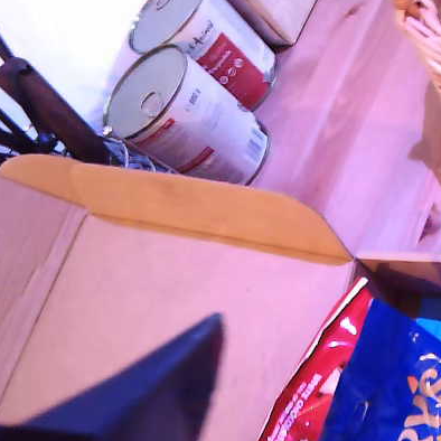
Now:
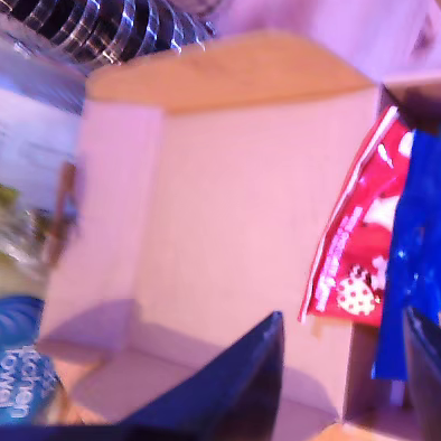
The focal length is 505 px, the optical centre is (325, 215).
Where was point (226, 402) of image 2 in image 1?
on the gripper
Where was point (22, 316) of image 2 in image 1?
out of view
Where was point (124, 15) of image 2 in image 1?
hidden
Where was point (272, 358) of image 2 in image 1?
on the gripper
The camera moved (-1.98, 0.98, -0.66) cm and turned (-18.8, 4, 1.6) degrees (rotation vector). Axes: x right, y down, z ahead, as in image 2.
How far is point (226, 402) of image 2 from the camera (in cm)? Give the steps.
Same point in image 1: it moves with the camera, so can't triangulate
Depth ≈ 8.7 cm
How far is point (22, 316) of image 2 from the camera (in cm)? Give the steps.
Same point in image 1: out of view, so can't triangulate
Depth ≈ 40.5 cm
